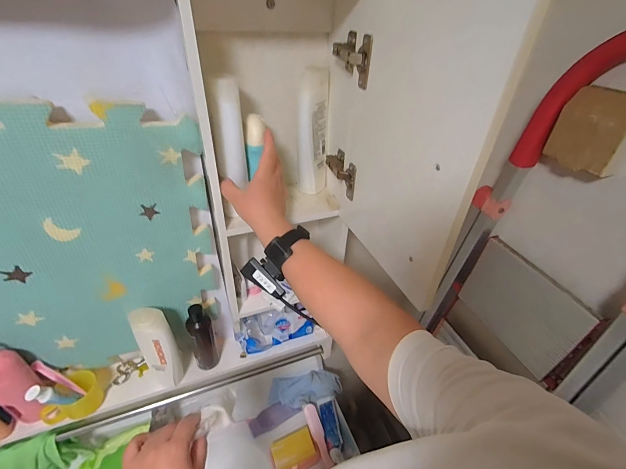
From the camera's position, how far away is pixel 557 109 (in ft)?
1.629

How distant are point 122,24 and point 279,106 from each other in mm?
244

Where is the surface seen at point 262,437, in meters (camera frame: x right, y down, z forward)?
(-0.146, 0.586, 0.921)

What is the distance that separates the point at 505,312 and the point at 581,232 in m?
0.209

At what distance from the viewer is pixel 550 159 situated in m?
0.537

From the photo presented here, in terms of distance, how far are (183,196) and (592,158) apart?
631 millimetres

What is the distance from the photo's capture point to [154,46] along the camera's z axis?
16.71 inches

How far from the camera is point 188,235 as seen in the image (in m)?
0.582

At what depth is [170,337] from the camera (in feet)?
2.094

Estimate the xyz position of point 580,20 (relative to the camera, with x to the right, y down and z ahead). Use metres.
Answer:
(0.405, -0.324, 0.482)

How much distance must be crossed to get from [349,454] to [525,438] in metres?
0.832

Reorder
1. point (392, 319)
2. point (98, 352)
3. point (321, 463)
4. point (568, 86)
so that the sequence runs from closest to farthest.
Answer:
point (392, 319)
point (568, 86)
point (98, 352)
point (321, 463)

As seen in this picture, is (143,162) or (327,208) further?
(327,208)

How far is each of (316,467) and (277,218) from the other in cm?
77.5

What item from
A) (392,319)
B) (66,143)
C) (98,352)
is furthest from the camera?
(98,352)

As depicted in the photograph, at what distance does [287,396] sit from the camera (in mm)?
1006

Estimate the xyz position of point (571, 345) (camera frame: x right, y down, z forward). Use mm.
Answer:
(440, 189, 543)

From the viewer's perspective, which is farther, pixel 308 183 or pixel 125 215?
pixel 308 183

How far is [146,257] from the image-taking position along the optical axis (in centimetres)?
57.4

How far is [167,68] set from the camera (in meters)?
0.444

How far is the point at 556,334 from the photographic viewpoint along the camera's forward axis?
1.859 feet

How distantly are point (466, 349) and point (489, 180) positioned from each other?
1.403ft

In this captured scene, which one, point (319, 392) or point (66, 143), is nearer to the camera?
point (66, 143)
